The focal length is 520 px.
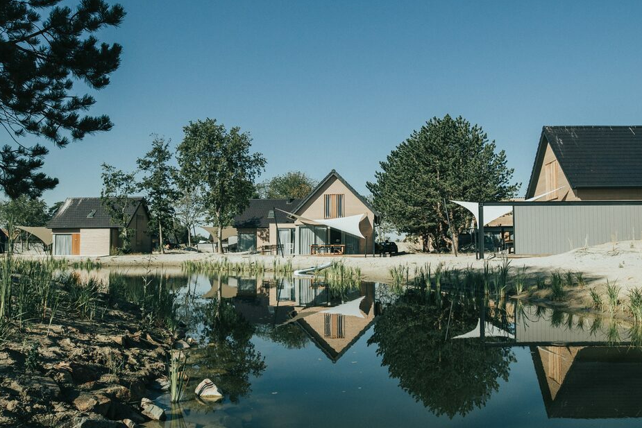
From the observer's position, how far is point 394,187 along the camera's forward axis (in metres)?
35.7

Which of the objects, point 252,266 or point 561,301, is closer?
point 561,301

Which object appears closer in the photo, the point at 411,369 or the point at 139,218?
the point at 411,369

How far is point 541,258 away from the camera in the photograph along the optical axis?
1734 cm

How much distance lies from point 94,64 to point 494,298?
891 centimetres

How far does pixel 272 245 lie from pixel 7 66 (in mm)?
30320

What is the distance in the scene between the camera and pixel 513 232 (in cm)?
2017

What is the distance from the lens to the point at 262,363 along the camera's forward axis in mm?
6155

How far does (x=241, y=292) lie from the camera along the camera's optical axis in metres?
14.6

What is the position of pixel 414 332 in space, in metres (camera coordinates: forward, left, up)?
(7.56, -1.41, -1.78)

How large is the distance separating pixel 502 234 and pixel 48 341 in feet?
90.4

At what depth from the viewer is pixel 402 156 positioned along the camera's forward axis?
36.7 metres

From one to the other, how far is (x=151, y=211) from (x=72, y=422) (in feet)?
116

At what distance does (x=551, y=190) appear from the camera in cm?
2454

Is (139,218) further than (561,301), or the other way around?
(139,218)

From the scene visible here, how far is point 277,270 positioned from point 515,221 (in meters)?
9.78

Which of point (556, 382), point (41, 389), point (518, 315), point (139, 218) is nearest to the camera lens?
point (41, 389)

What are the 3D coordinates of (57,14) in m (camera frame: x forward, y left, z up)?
(6.48, 3.11, 2.36)

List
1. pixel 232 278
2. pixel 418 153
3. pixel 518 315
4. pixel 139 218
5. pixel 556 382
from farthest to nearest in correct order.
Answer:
1. pixel 139 218
2. pixel 418 153
3. pixel 232 278
4. pixel 518 315
5. pixel 556 382

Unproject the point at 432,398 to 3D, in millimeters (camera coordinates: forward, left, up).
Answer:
(4527, -1014, -1664)

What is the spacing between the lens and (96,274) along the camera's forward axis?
19542mm

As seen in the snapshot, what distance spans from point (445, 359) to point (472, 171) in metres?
24.5

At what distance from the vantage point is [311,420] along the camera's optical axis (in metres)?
4.10
